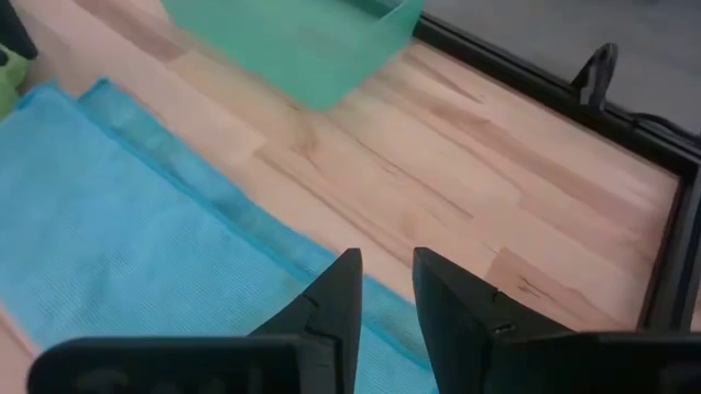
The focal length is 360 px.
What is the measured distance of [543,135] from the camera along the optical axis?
14.12 inches

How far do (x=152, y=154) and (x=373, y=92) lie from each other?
0.216m

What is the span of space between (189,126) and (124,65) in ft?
0.366

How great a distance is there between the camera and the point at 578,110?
0.367 meters

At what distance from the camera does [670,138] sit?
0.345m

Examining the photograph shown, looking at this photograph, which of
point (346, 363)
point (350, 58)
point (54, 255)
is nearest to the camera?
point (346, 363)

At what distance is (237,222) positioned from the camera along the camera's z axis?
0.273 m

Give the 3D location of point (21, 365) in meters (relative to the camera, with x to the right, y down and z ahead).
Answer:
(-0.199, 0.102, 0.214)

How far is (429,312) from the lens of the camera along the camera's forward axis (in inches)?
3.48

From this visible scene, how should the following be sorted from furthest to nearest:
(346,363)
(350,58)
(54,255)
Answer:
(350,58) > (54,255) > (346,363)

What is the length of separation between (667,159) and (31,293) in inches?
21.50

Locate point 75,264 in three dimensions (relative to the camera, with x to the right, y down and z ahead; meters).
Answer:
(-0.193, 0.047, 0.248)

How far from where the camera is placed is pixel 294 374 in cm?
3.5

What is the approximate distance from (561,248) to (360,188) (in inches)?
6.86

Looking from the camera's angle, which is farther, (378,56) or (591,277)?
(378,56)

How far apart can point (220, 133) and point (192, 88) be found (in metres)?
0.068

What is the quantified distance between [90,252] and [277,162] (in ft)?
0.502

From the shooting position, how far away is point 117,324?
22.6 centimetres

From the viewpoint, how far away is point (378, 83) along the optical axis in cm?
37.8

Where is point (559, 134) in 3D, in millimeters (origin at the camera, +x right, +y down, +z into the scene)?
(214, -64, 362)

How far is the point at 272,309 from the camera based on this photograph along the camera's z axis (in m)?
0.239

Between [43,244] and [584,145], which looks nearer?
[43,244]

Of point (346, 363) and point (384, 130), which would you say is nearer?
point (346, 363)
